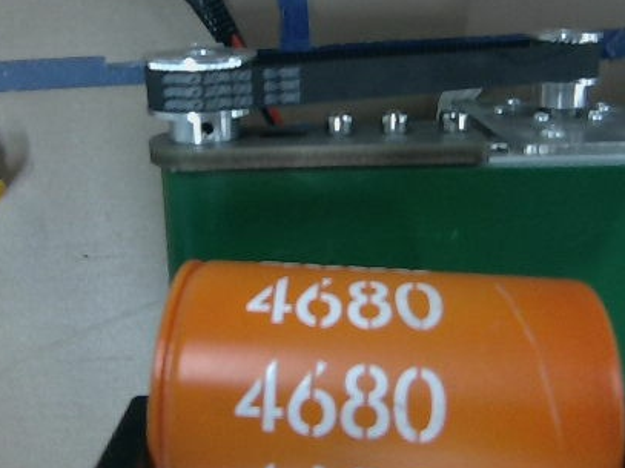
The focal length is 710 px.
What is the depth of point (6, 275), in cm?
25.1
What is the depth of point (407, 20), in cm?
23.3
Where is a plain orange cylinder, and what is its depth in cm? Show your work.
Location: (320, 390)
Edges: (152, 381), (624, 407)
Size in pixels = sqrt((624 - 152)**2 + (407 - 381)**2) = 473 px
True size ~ 8.2 cm
Distance = focal length * true size / size in pixels = 710 * 8.2 / 473 = 12.3 cm
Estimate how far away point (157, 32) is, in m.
0.23
